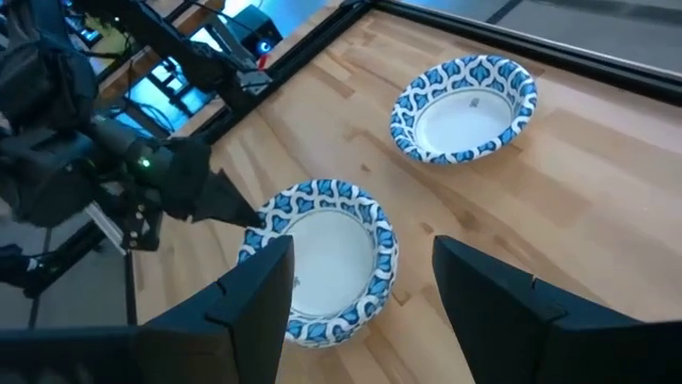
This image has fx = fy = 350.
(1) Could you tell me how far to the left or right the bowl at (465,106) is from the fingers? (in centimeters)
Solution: Right by 16.8 cm.
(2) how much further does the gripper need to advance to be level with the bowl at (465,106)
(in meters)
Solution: 0.413 m.
